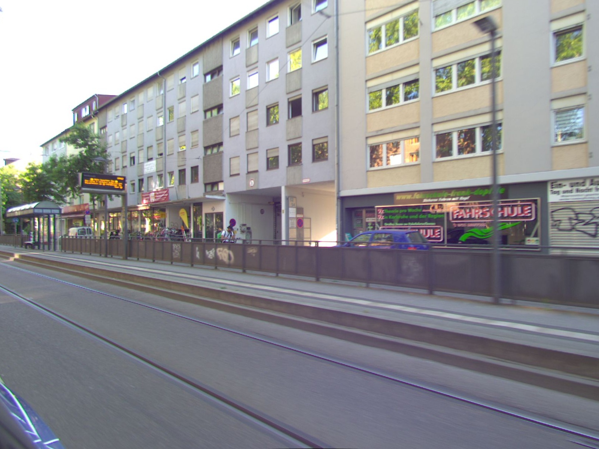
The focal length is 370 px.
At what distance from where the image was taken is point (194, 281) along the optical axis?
8.98 m

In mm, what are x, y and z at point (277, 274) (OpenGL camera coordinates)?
(-551, -1253, -9789)

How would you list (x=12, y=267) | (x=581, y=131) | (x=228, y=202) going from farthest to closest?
(x=228, y=202) > (x=12, y=267) > (x=581, y=131)

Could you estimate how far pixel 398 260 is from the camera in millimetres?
7343

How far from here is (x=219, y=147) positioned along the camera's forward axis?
2806 cm

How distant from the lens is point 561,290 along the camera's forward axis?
544 centimetres

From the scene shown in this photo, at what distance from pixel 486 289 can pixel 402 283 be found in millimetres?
1561

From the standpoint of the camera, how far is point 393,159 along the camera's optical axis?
23533mm

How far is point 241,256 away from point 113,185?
817 cm

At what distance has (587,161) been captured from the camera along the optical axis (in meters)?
12.2

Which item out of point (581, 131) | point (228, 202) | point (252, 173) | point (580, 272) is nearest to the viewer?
point (580, 272)

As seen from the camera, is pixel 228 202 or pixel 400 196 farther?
pixel 228 202

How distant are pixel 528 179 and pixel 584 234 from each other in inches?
101

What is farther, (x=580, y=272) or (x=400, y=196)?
(x=400, y=196)

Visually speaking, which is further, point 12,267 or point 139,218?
point 139,218

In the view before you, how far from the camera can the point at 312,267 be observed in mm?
8963

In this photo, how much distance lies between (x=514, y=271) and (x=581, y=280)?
91 centimetres

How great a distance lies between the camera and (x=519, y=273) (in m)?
5.84

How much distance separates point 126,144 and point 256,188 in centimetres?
2202

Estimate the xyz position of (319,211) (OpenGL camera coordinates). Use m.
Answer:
(1.36, 0.83, -25.08)

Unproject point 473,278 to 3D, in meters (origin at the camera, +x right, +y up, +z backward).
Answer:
(3.02, -0.92, -6.38)

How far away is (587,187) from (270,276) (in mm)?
11172

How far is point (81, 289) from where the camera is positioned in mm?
10245
